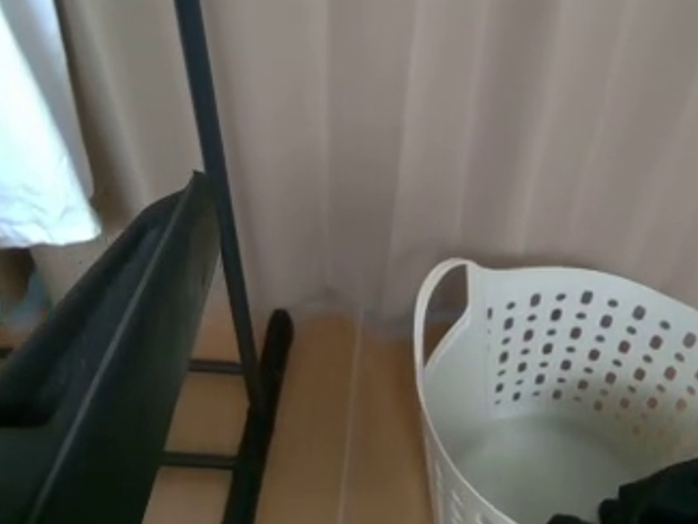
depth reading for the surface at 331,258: 121.1 centimetres
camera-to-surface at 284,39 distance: 88.3 centimetres
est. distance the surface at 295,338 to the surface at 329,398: 14.0 centimetres
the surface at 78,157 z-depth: 90.4 centimetres
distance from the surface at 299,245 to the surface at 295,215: 6.9 centimetres
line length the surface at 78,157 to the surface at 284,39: 29.6 centimetres
